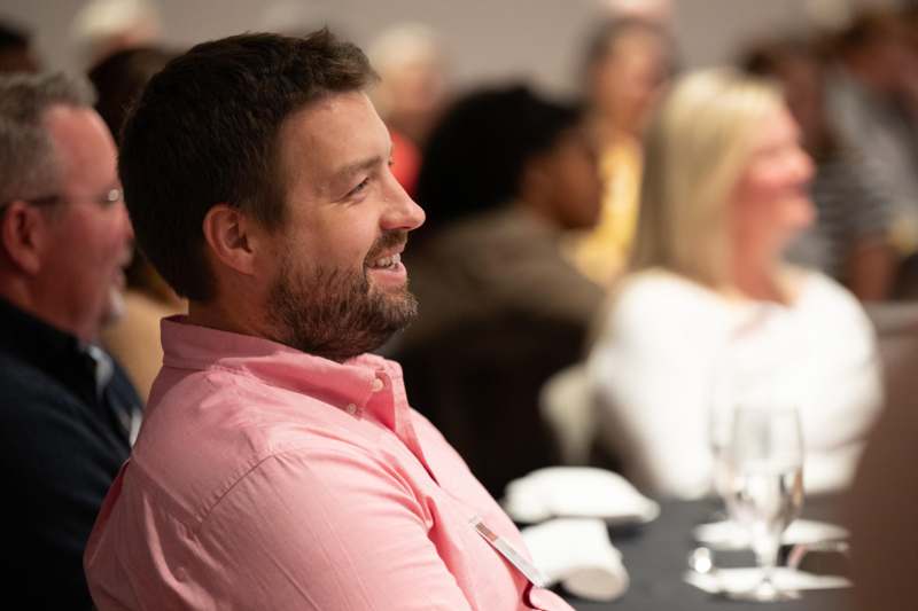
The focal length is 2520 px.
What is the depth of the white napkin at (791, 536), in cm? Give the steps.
Edge pixels: (693, 534), (847, 534)
Real size ~ 21.9 cm
Apparent size = 847 - 693 = 154 px
Depth = focal length * real size / apparent size = 2520 * 21.9 / 154 = 358.4 cm
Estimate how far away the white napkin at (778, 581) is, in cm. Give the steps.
Edge pixels: (684, 580), (849, 581)
Real size ~ 20.6 cm
Apparent size = sqrt((849 - 684)**2 + (581 - 580)**2) = 165 px
Depth = focal length * real size / apparent size = 2520 * 20.6 / 165 = 314.6 cm
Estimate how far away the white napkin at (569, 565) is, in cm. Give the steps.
Edge pixels: (522, 530), (626, 590)
Real size ~ 14.6 cm
Apparent size = sqrt((626 - 522)**2 + (590 - 530)**2) = 120 px
Depth = focal length * real size / apparent size = 2520 * 14.6 / 120 = 306.6 cm
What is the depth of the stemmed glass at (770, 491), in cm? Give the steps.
Edge pixels: (764, 406), (764, 600)
Real size ~ 23.8 cm
Apparent size = 600 - 406 = 194 px
Depth = focal length * real size / apparent size = 2520 * 23.8 / 194 = 309.2 cm
